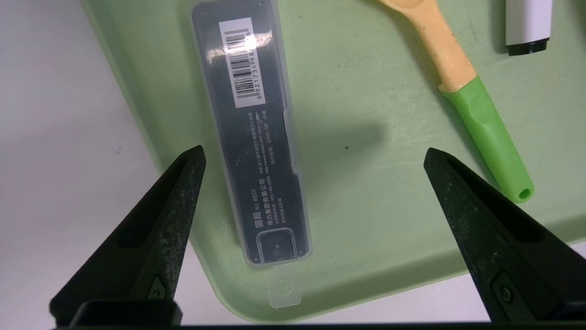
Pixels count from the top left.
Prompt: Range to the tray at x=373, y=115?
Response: 0.144 metres

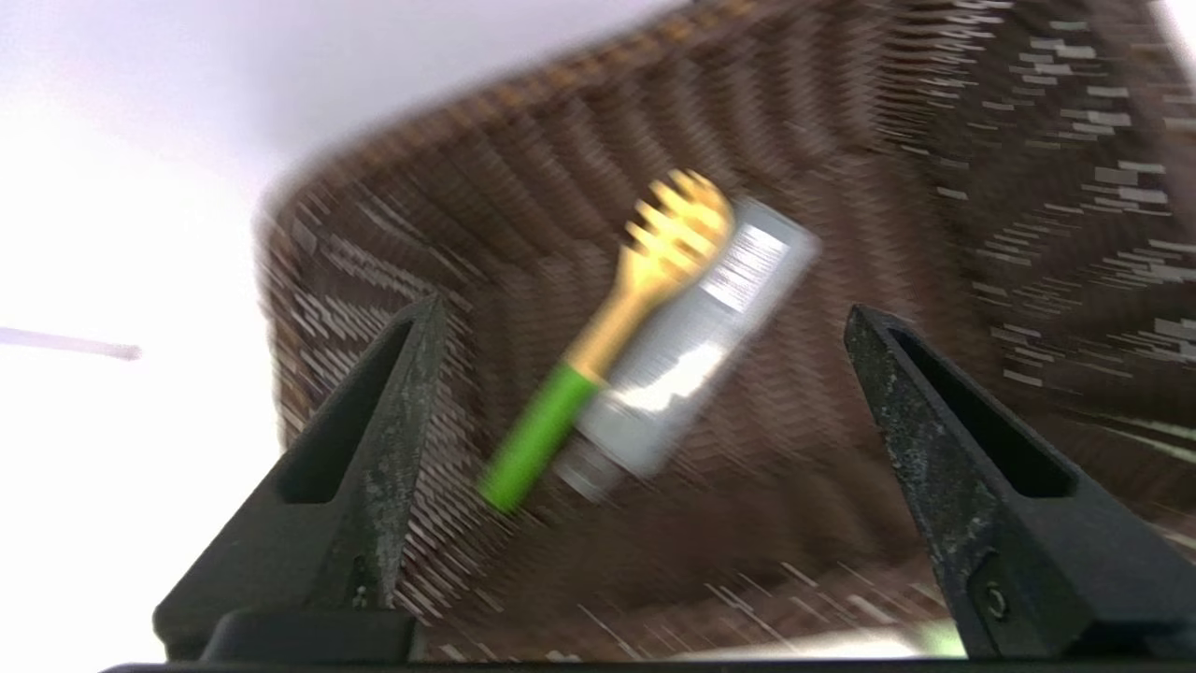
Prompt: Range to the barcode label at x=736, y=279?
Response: 0.259 metres

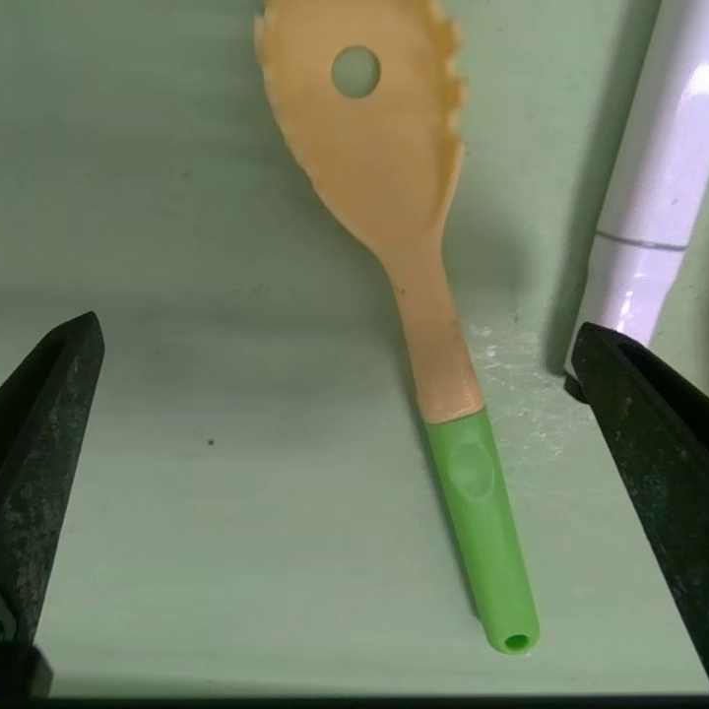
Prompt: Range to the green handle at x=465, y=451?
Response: 0.144 metres

